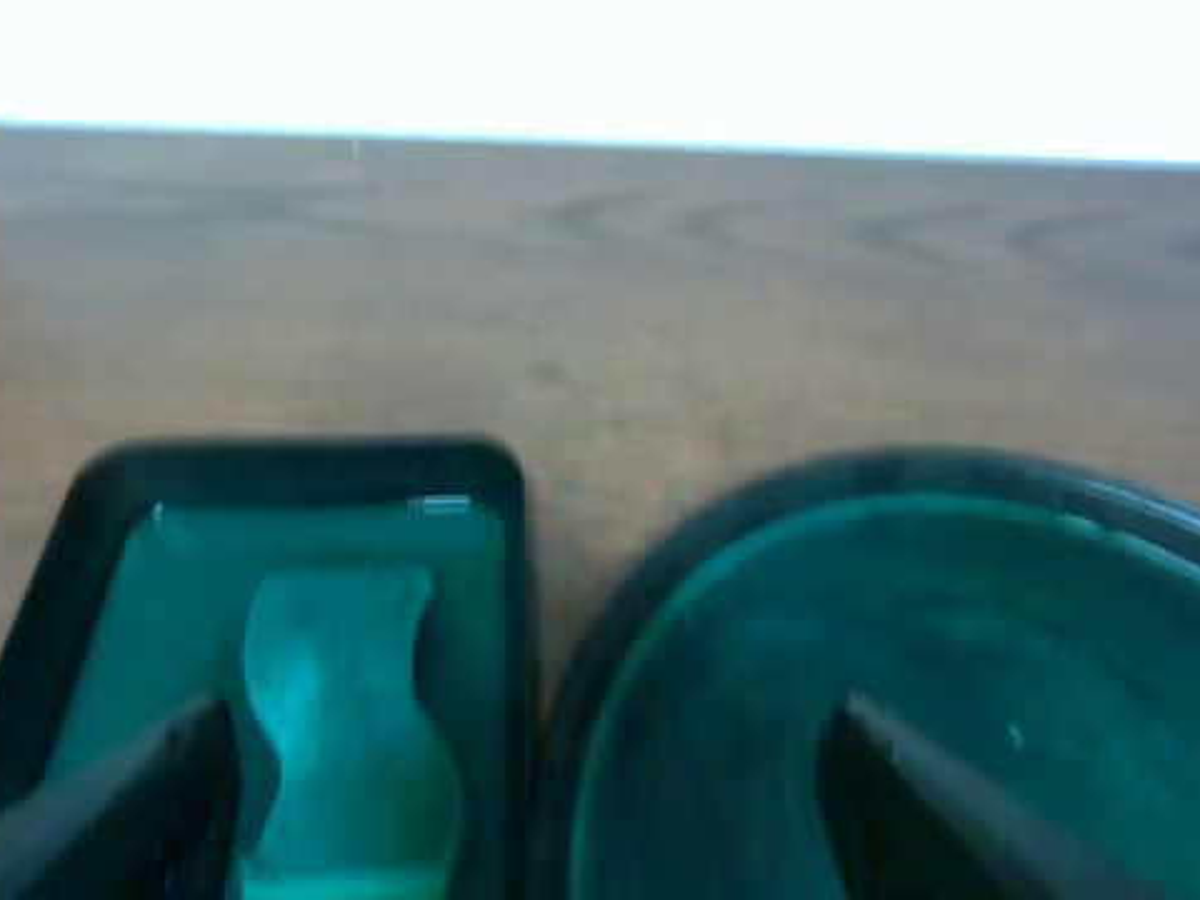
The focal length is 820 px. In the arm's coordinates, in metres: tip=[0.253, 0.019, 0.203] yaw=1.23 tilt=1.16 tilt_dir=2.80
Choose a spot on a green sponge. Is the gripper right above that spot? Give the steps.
Green sponge: pixel (361, 833)
Spot straight below the gripper: below the image
Error right in the image ≈ -0.051 m
Error up in the image ≈ 0.039 m
Image right, in the arm's axes = (cos(yaw), sin(yaw)) = (cos(1.23), sin(1.23)) = (0.334, 0.942)
Image up, in the arm's axes = (-sin(yaw), cos(yaw)) = (-0.942, 0.334)
Move = error right · image right + error up · image up = -0.051 · (0.334, 0.942) + 0.039 · (-0.942, 0.334) = (-0.054, -0.035) m
Goal = tip + move = (0.253, 0.019) + (-0.054, -0.035) = (0.199, -0.016) m
Distance to move = √((-0.054)² + (-0.035)²) = 0.064 m
Lined up (within 0.02 m)? 0.064 ≥ 0.02, so no
